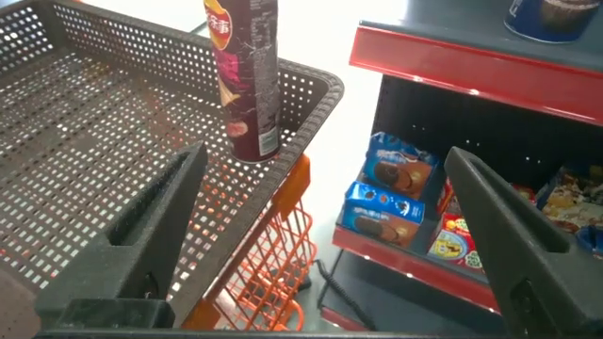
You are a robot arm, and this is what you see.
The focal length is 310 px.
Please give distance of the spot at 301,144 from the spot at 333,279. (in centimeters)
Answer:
79.3 centimeters
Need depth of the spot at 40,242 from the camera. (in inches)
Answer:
11.8 inches
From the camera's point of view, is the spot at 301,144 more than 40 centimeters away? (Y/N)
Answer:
N
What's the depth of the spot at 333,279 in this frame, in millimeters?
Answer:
981 millimeters
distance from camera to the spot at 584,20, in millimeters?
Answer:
266 millimeters
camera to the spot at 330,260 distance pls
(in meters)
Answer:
1.034 meters
